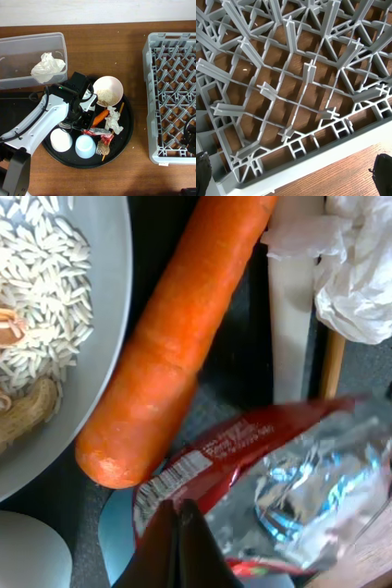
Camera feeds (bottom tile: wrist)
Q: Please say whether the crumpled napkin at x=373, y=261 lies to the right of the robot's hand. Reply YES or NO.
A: YES
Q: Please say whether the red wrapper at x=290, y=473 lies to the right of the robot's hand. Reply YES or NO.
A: YES
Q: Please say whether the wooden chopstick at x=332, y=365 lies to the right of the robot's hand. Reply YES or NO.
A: YES
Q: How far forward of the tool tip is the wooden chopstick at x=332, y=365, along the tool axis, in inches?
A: 3.2 inches
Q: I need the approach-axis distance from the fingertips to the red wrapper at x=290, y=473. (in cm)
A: 1.5 centimetres
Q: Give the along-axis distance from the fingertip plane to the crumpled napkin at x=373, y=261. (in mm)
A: 59 millimetres
